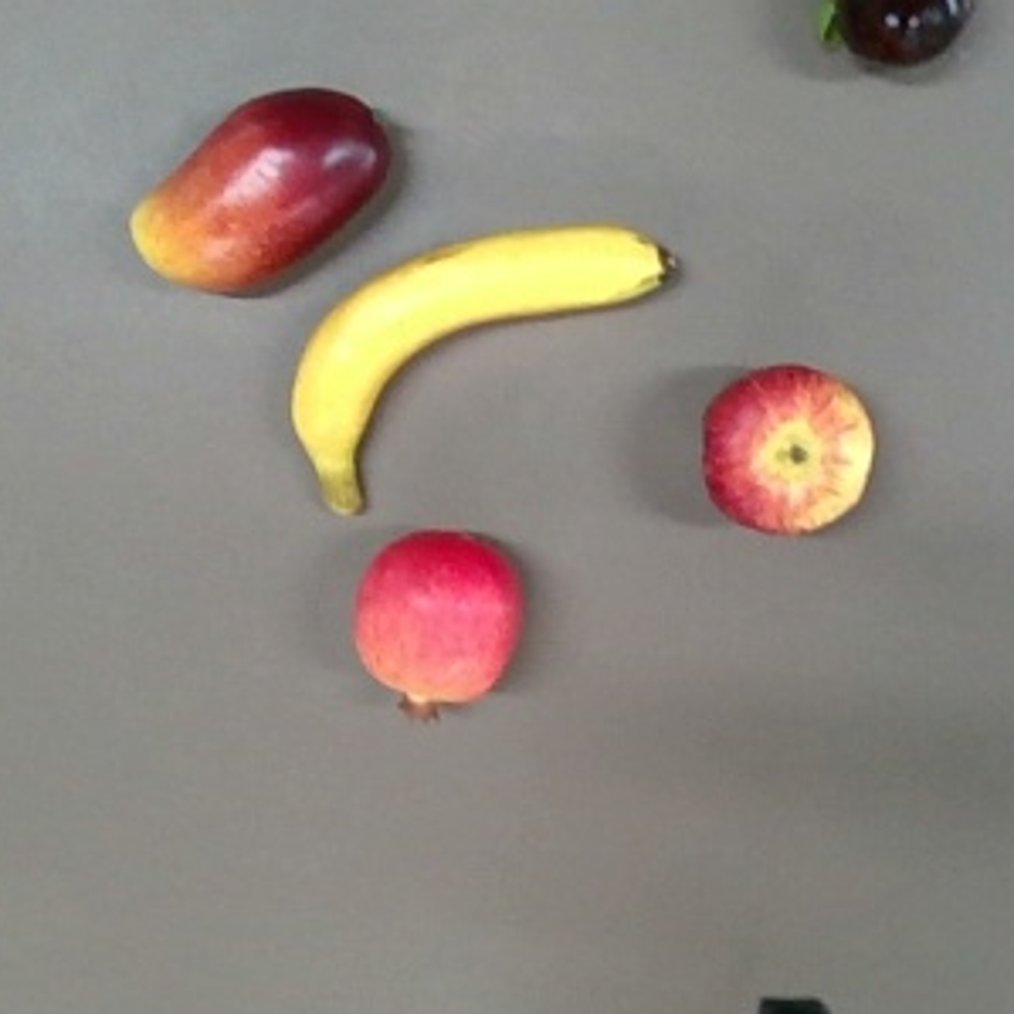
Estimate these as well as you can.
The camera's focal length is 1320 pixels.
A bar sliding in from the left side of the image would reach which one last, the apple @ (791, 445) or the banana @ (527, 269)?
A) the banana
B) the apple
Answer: B)
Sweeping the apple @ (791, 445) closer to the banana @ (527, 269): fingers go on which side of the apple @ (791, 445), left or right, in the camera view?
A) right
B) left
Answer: A)
